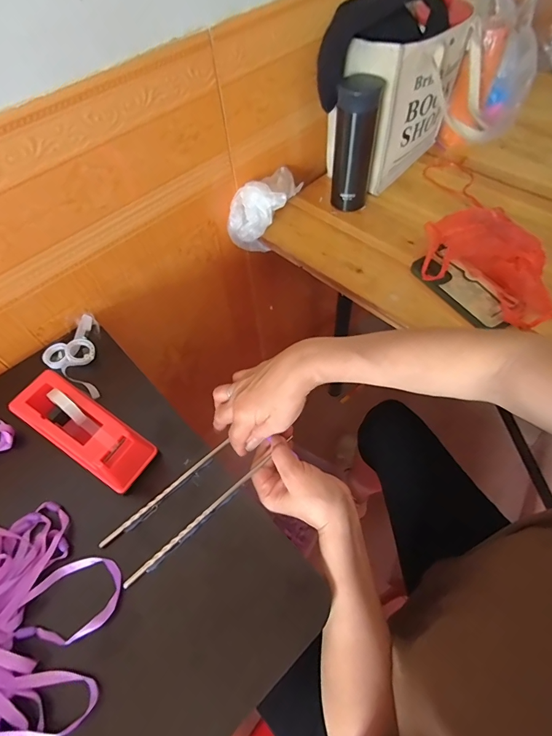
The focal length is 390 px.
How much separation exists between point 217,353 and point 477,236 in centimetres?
59.4

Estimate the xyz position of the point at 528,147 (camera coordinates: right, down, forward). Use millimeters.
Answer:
(513, -449, 782)

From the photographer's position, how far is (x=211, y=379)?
0.959 metres

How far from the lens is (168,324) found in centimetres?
75.3

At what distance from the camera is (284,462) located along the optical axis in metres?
0.405

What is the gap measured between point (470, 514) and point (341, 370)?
0.434m

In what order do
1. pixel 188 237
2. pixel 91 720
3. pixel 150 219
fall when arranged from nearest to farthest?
pixel 91 720 < pixel 150 219 < pixel 188 237

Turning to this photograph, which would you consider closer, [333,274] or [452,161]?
[333,274]

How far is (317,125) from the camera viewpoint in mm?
717

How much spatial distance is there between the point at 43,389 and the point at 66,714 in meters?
0.303

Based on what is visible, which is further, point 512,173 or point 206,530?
point 512,173

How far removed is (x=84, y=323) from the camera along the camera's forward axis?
55.9cm

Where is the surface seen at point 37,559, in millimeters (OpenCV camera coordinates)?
(-241, 193, 389)

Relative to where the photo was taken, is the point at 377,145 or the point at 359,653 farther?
the point at 377,145

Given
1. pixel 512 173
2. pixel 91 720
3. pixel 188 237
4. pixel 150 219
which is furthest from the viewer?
pixel 512 173

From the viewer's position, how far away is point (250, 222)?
681 millimetres

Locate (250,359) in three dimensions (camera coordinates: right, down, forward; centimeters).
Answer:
(-6.8, -2.2, 103.2)

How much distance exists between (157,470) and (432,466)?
47.2 centimetres

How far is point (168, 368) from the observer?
825mm

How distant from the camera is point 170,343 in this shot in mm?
789

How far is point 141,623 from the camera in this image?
361 mm

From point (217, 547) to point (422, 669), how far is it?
0.202m

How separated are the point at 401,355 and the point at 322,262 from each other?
1.017ft
